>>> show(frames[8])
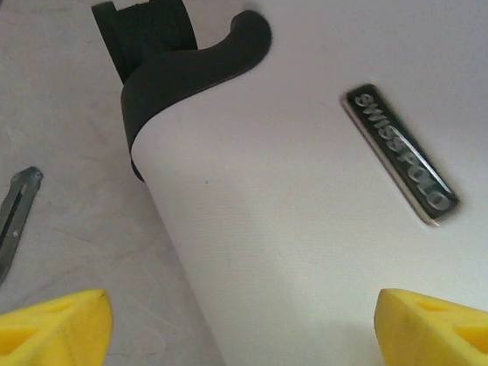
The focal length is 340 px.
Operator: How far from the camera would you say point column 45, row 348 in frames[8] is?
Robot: About 2.5 in from the camera.
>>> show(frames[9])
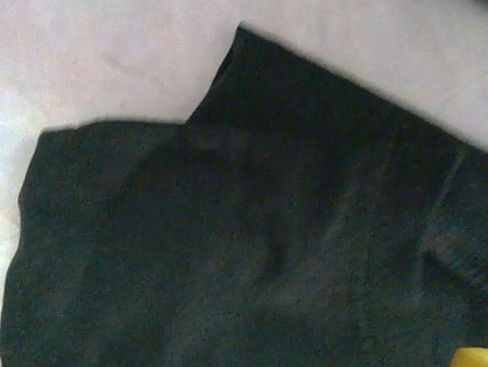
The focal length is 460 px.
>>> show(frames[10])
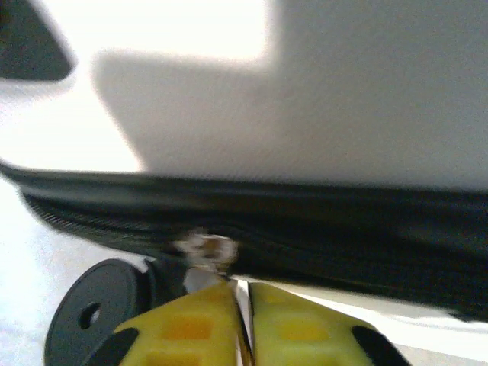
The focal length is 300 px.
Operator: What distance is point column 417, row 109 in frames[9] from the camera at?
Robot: Maybe 7.2 in.
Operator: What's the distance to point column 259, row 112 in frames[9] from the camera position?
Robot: It's roughly 6.5 in from the lens.
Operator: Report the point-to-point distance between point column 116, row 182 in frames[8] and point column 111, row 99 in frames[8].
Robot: Approximately 4.0 in.
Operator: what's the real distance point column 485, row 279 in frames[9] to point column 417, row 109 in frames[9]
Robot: My estimate is 2.7 in.
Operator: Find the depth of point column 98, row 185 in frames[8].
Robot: The depth is 13.6 in.
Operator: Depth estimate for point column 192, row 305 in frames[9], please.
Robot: About 6.2 in from the camera.
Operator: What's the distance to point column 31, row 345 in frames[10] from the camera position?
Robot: Depth: 7.4 in.
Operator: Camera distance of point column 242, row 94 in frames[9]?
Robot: 6.5 in or so.
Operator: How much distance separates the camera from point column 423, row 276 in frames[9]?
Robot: About 6.6 in from the camera.
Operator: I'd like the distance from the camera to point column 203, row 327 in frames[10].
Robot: 2.7 in.
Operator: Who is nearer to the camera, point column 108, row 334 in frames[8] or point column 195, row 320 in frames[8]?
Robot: Closer: point column 108, row 334 in frames[8]
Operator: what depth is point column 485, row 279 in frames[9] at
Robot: I'd estimate 6.8 in.
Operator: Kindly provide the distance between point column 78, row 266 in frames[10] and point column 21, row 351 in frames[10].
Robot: They're about 2.3 in apart.
